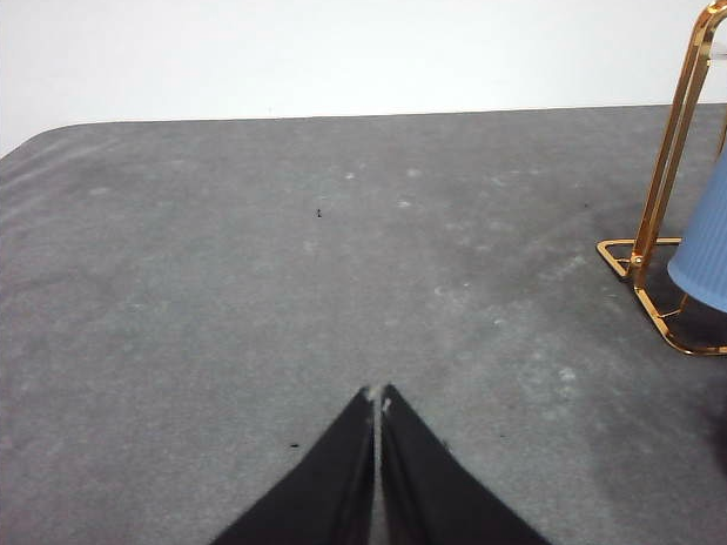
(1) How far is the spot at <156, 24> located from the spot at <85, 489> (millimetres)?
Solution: 567 mm or so.
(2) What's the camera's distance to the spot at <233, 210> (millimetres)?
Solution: Its depth is about 480 mm.
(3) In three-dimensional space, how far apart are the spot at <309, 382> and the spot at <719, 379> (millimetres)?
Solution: I get 224 mm.
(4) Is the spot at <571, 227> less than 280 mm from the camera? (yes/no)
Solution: no
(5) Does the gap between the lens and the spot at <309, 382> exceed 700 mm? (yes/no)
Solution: no
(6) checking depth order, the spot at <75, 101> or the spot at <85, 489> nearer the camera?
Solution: The closer one is the spot at <85, 489>.
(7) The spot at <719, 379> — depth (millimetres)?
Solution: That's 287 mm.
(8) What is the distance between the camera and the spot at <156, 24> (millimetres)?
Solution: Its depth is about 639 mm.
